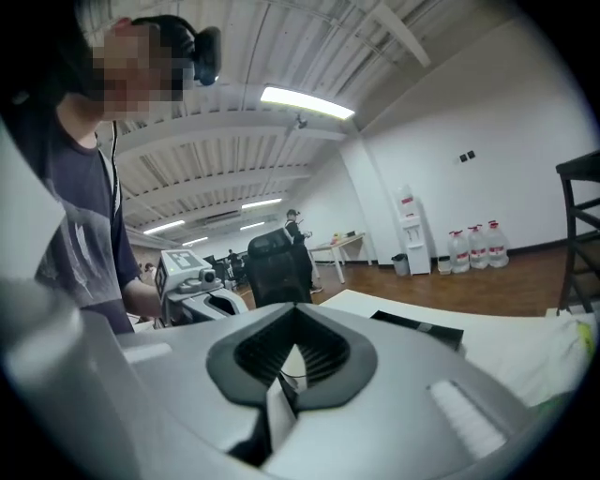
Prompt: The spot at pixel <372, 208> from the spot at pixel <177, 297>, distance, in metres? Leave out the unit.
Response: 3.00

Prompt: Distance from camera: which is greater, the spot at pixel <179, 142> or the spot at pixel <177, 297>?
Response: spot at pixel <179, 142>

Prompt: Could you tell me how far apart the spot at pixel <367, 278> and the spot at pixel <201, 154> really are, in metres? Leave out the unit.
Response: 4.03

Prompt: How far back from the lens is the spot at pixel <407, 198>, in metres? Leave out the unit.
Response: 1.77

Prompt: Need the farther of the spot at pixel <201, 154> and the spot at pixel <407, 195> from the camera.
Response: spot at pixel <201, 154>

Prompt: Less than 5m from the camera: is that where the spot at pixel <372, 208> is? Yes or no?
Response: yes

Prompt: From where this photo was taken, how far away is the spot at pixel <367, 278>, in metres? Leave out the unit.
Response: 2.54

